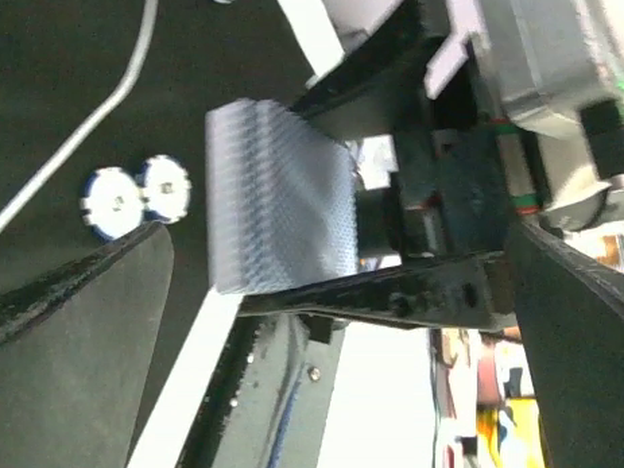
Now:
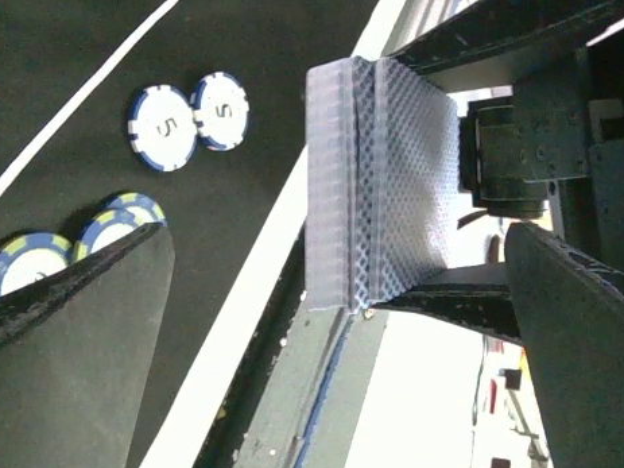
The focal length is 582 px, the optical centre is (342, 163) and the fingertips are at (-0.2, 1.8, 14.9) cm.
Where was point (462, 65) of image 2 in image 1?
[331, 109]
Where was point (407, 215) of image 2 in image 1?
[297, 229]
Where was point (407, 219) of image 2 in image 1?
[297, 232]
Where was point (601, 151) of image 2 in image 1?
[439, 164]
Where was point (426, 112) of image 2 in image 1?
[310, 148]
